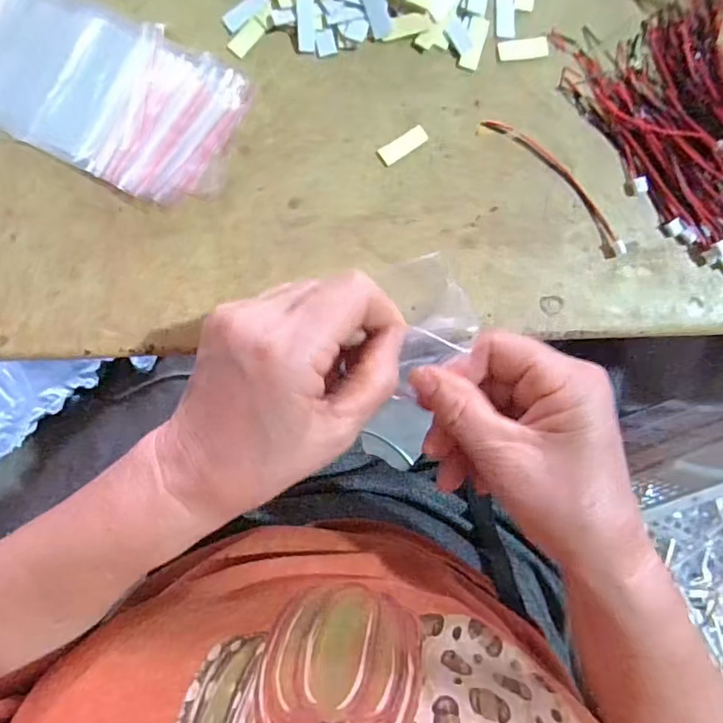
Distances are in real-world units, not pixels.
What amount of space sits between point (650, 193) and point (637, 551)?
19.5 cm

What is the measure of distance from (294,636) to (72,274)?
219 mm

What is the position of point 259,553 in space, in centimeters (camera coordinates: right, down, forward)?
(-6.4, 12.1, 32.3)

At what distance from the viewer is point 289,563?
309 millimetres

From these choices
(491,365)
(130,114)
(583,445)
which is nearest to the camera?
(583,445)

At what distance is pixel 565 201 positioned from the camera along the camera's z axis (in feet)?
0.939

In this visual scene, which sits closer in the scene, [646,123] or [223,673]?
[223,673]

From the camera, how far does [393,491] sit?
42.4cm

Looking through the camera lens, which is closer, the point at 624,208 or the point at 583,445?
the point at 583,445

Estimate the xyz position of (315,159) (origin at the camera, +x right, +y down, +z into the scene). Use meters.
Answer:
(-0.026, -0.112, 0.283)

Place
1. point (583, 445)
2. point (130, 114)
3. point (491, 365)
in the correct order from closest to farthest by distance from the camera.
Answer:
point (583, 445) → point (491, 365) → point (130, 114)

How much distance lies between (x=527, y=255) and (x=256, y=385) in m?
0.175

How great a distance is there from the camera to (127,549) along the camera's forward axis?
220 millimetres

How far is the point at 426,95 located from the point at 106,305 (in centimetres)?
21.0

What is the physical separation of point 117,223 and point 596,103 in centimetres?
27.2

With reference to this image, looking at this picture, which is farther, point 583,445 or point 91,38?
point 91,38

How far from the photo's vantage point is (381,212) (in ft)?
0.921

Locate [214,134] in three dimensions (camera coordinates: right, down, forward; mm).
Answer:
(-80, -123, 277)

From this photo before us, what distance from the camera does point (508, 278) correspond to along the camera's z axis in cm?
28.4

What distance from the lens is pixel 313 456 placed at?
21.5cm

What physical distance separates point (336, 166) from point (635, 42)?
18.5 cm

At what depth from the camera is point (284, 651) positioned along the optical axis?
0.774ft

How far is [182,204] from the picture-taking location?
27.7 cm
